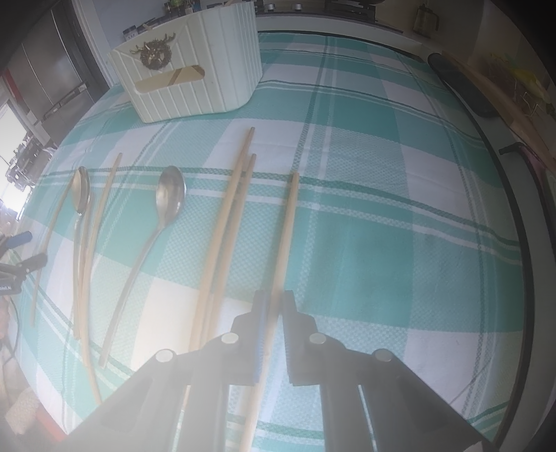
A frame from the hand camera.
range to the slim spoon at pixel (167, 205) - 144 millimeters.
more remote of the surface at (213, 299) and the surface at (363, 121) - The surface at (363, 121).
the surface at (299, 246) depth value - 137 millimeters.
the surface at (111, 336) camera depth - 117 millimeters.
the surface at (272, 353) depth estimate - 112 millimeters.
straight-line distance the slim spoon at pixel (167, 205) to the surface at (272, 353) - 125 millimeters.
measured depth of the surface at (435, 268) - 121 millimeters.
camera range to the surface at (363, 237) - 136 millimeters.
